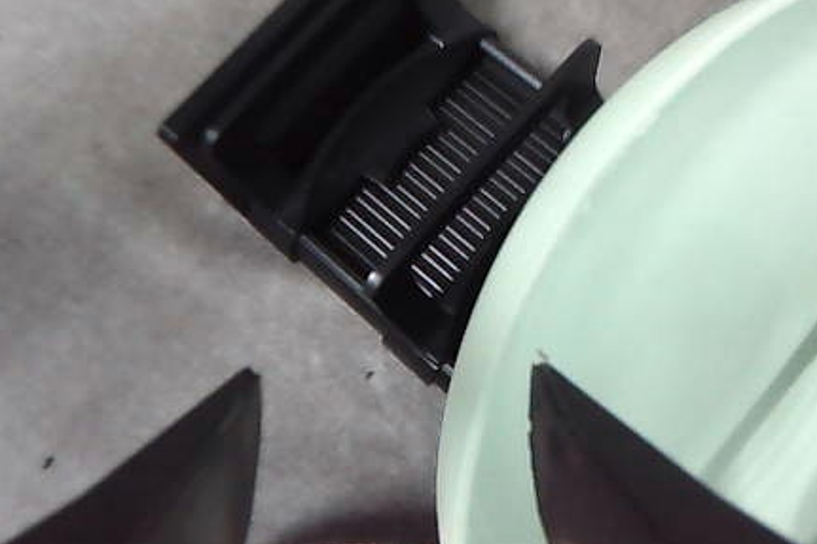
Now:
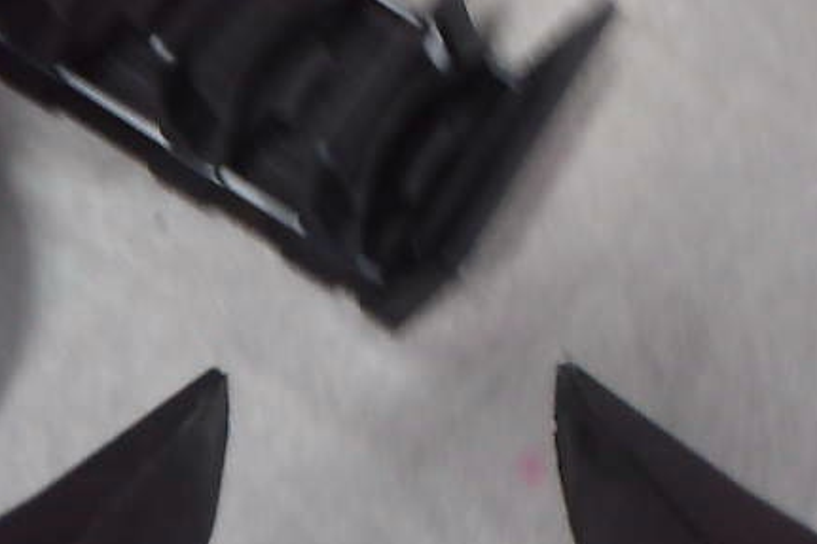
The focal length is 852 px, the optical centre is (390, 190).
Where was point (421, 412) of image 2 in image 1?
out of view
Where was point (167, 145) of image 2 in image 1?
out of view
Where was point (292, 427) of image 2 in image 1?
out of view
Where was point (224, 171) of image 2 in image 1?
out of view
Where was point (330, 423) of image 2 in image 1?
out of view
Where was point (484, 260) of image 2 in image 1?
out of view
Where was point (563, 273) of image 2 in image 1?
out of view
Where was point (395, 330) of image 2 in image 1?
out of view
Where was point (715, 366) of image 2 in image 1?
out of view
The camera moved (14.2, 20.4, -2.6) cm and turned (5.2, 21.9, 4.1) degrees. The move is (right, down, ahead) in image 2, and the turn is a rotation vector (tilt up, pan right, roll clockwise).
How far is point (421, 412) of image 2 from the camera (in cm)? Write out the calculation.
In image 1: out of view, so can't triangulate
Estimated depth ≈ 30.2 cm
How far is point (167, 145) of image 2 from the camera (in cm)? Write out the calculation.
In image 1: out of view, so can't triangulate
Estimated depth ≈ 29.1 cm
